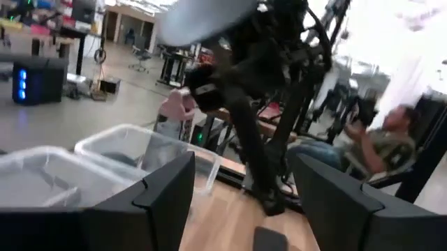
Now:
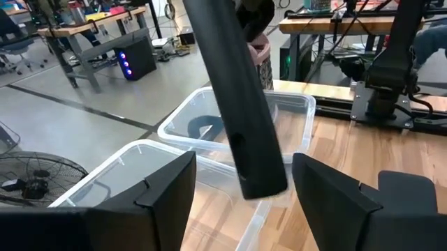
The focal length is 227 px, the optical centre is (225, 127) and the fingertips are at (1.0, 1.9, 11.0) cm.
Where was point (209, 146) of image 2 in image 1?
[129, 170]
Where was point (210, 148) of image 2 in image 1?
[130, 171]
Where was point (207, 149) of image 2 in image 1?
[127, 172]
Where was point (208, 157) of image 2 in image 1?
[128, 178]
